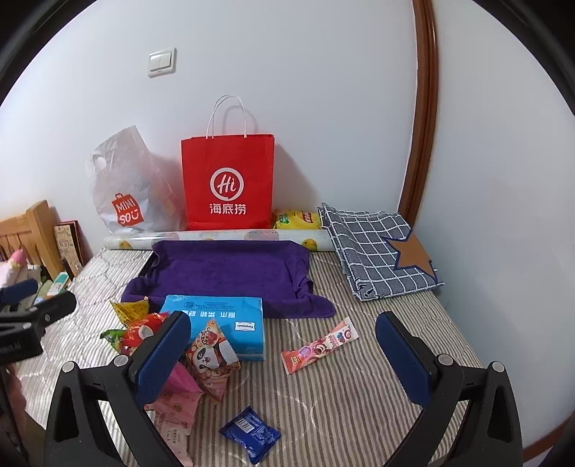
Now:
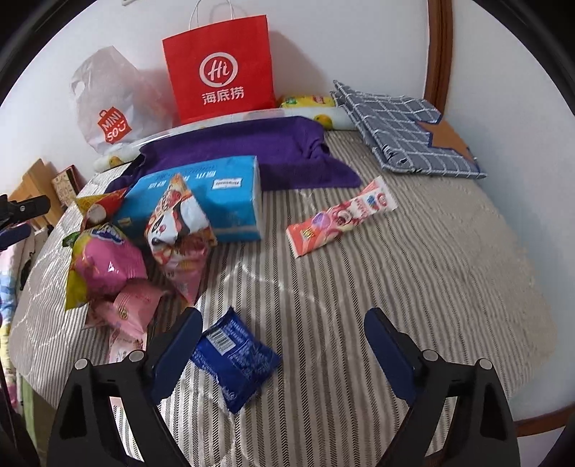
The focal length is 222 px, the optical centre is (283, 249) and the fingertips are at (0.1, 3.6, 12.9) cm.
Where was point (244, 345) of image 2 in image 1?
[260, 428]
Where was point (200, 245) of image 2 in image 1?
[230, 369]
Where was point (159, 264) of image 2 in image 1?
[201, 378]
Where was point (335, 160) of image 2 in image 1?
[317, 297]
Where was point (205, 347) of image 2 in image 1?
[235, 429]
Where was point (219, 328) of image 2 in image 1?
[242, 418]
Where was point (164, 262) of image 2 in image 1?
[206, 378]
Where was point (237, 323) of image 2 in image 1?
[253, 415]
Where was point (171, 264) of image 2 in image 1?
[210, 379]
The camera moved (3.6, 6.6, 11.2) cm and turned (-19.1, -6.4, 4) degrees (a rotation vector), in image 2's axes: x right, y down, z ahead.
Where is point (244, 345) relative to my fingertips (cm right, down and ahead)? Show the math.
Same point in image 1: (260, 428)
Lens distortion: significant, but it mostly cancels in the depth
With the camera's turn undone = (260, 428) rotated by (19.1, 6.4, -4) degrees = (295, 329)
Disparity in x = 295 - 244 = 51 px
Pixels from centre = 295 - 283 = 12 px
Depth = (focal length · move right - pixels from centre · move ahead) / disparity = (222 · 3.6 - 12 · 11.2) / 51 = (799.2 - 134.4) / 51 = 664.8 / 51 = 13.0 cm
Right of the camera ≈ -2.5 cm
Down from the camera ≈ 6.1 cm
From the fingertips = (right, down, depth) - fingertips = (-2.5, 6.1, 13.0) - (0.1, 3.6, 12.9) = (-2.6, 2.5, 0.1) cm
Is that point where the fingertips would close? no
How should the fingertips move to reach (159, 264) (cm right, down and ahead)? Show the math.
Same point in image 1: (201, 378)
Lens distortion: significant, but it mostly cancels in the depth
With the camera's turn undone = (201, 378) rotated by (19.1, 6.4, -4) degrees = (242, 294)
Disparity in x = 242 - 159 = 83 px
Pixels from centre = 242 - 283 = -41 px
Depth = (focal length · move right - pixels from centre · move ahead) / disparity = (222 · 3.6 - (-41) · 11.2) / 83 = (799.2 - (-459.2)) / 83 = 1258.4 / 83 = 15.2 cm
Right of the camera ≈ -9.6 cm
Down from the camera ≈ 1.2 cm
From the fingertips = (right, down, depth) - fingertips = (-9.6, 1.2, 15.2) - (0.1, 3.6, 12.9) = (-9.7, -2.4, 2.3) cm
Is that point where the fingertips would close? no
